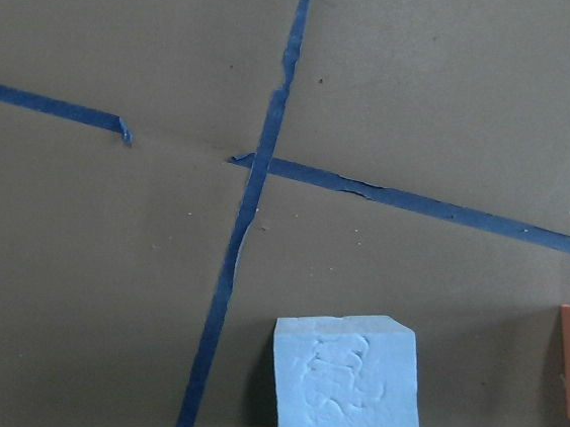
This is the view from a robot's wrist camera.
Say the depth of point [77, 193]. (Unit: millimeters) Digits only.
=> 271
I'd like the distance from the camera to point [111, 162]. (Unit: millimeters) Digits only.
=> 273
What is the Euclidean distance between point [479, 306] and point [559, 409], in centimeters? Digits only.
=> 6.8
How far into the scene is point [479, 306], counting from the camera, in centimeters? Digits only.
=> 26.4
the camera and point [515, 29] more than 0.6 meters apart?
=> No.
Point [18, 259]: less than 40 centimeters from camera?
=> Yes.
